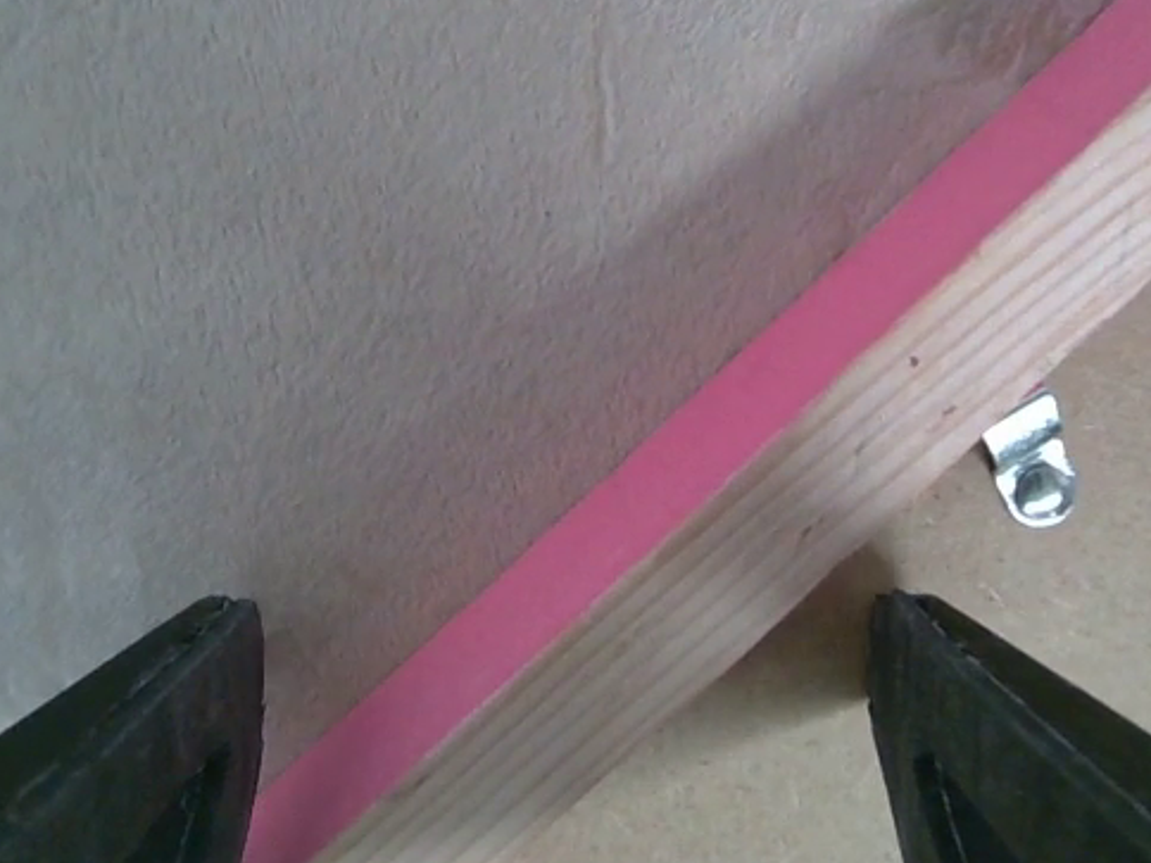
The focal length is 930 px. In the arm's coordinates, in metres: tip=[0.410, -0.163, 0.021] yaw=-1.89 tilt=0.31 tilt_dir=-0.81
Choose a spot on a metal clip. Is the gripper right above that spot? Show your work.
Metal clip: at (1035, 474)
Going straight down, the gripper lands at: (567, 650)
Gap right in the picture: about 0.048 m
Gap up in the picture: about 0.017 m
Picture right, in the arm's axes = (cos(yaw), sin(yaw)) = (cos(-1.89), sin(-1.89)) = (-0.314, -0.949)
Picture up, in the arm's axes = (-sin(yaw), cos(yaw)) = (0.949, -0.314)
Move = gap right * picture right + gap up * picture up = 0.048 * (-0.314, -0.949) + 0.017 * (0.949, -0.314) = (0.001, -0.051) m
New position = tip + move = (0.410, -0.163) + (0.001, -0.051) = (0.411, -0.214) m
Length of the move = sqrt(0.001^2 + (-0.051)^2) = 0.051 m
Lined up (within 0.02 m)? 0.051 >= 0.02, so no
